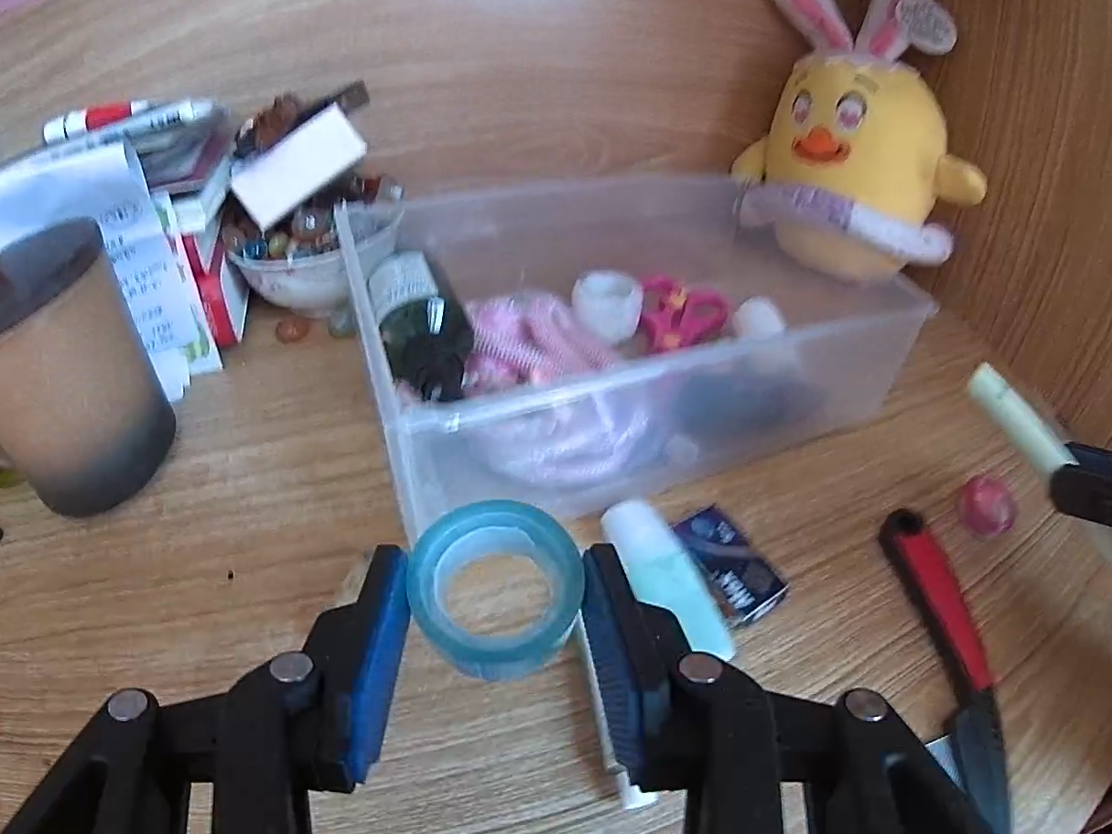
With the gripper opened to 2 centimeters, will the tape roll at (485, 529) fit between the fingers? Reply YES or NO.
NO
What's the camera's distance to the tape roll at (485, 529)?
approximately 125 millimeters
